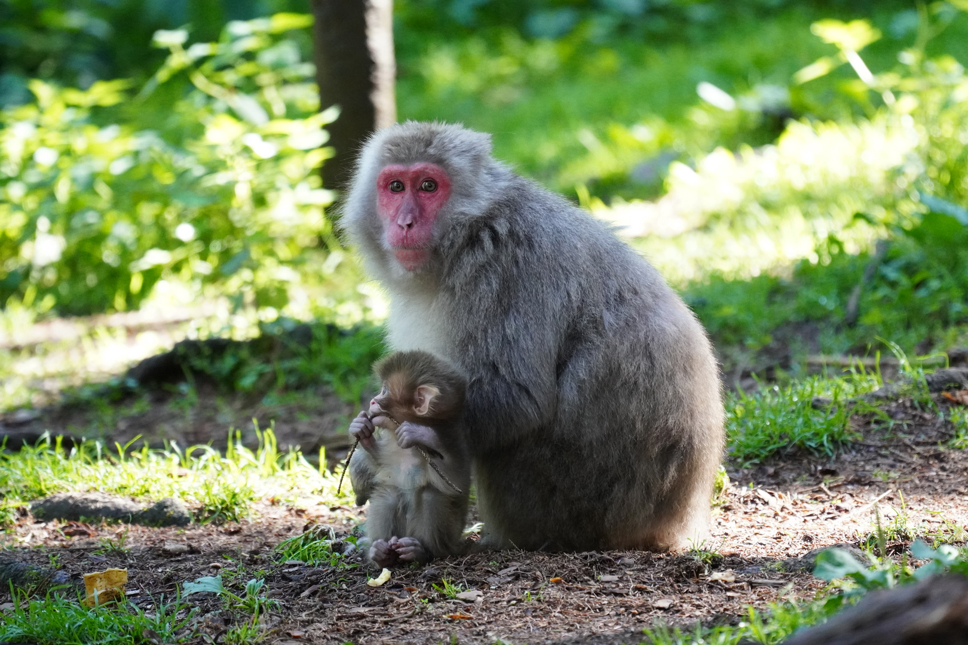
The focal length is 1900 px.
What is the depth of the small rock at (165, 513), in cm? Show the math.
Edge pixels: (132, 518), (190, 517)
Real span ≈ 24.8 cm
Span in the image = sqrt((190 - 132)^2 + (518 - 517)^2) = 58 px
Distance = focal length * real span / span in the image = 1900 * 24.8 / 58 = 812.4 cm
